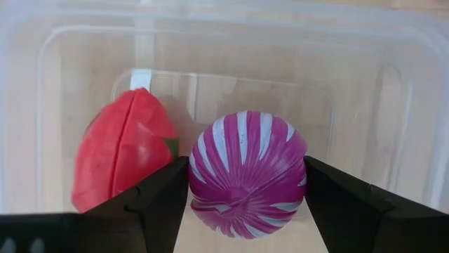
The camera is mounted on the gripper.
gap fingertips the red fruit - 5 centimeters
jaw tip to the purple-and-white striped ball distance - 2 centimeters
